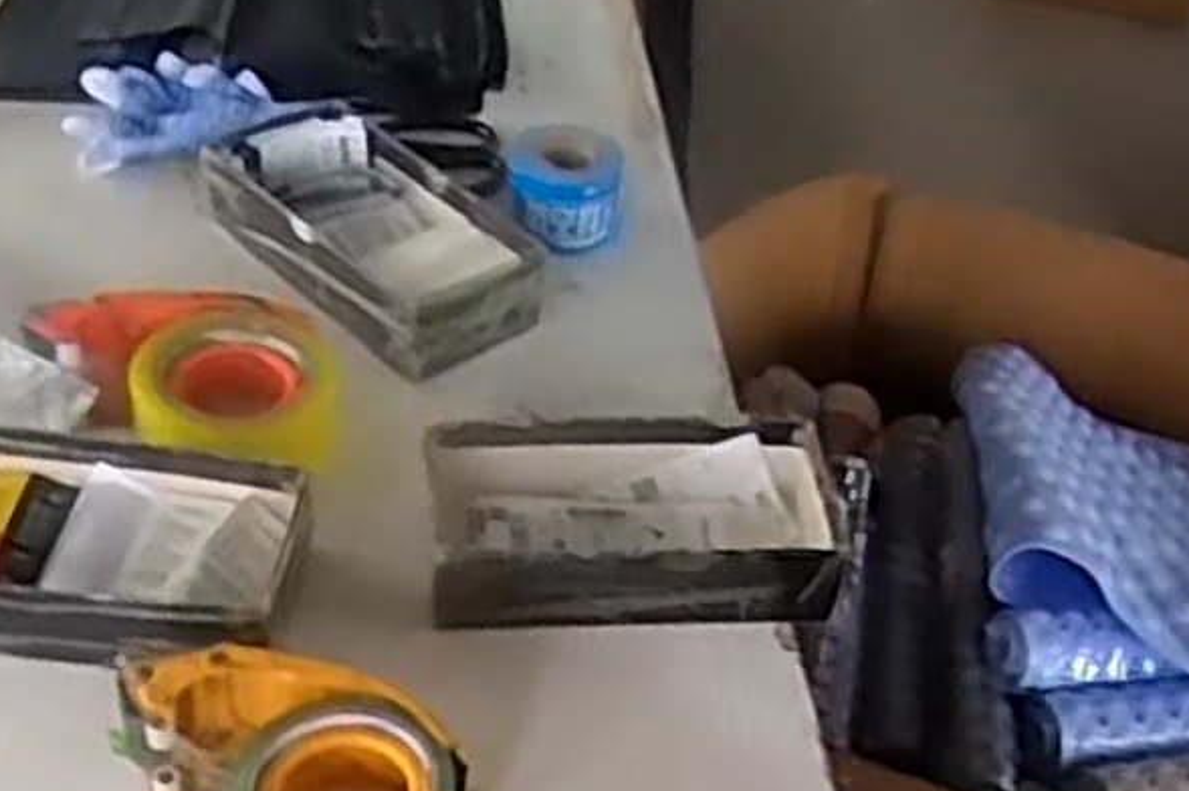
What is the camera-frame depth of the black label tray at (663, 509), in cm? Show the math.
Opposite edges: (432, 520), (845, 512)
Physical span across the view ≈ 22.3 cm
Span in pixels = √((845 − 432)² + (520 − 512)²) = 413 px
Focal length ≈ 1530 px
Depth = focal length × physical span / span in pixels = 1530 × 22.3 / 413 = 82.6 cm
